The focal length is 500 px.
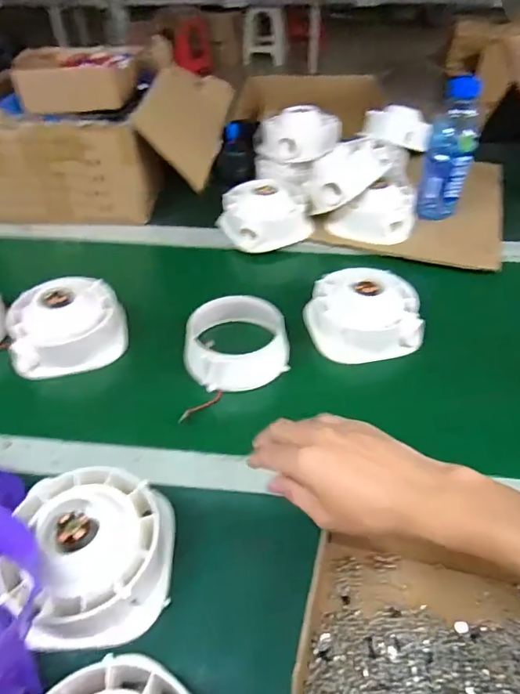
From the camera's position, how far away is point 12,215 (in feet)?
2.74

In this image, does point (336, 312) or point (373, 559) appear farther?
point (336, 312)

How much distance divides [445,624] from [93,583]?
0.917 ft

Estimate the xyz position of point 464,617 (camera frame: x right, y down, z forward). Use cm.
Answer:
(16.4, 21.8, 40.1)

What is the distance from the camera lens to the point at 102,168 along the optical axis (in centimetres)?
76.9

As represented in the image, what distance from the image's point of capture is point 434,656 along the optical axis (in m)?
0.38

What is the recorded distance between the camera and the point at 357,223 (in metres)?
0.79

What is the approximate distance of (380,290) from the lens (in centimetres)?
62.5

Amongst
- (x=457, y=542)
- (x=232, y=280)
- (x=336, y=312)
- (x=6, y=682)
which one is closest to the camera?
(x=457, y=542)

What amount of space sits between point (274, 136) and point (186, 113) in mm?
159

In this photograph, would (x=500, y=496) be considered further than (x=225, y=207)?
No

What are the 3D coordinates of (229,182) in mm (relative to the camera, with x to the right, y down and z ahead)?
(-56, -295, 896)

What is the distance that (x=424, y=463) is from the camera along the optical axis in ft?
1.06

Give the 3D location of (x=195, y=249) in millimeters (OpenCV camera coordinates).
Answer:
(-114, -171, 875)

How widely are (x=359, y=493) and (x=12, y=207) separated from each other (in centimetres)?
77.1

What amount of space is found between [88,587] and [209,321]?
31.2cm

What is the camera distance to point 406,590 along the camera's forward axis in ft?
1.37

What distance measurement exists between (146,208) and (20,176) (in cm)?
20.1

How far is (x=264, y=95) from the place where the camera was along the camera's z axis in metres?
1.62

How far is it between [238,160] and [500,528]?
78.6 cm

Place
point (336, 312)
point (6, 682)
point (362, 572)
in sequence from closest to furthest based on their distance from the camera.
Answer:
1. point (6, 682)
2. point (362, 572)
3. point (336, 312)

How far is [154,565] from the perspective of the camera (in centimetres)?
43.1

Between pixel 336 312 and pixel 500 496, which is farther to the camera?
pixel 336 312
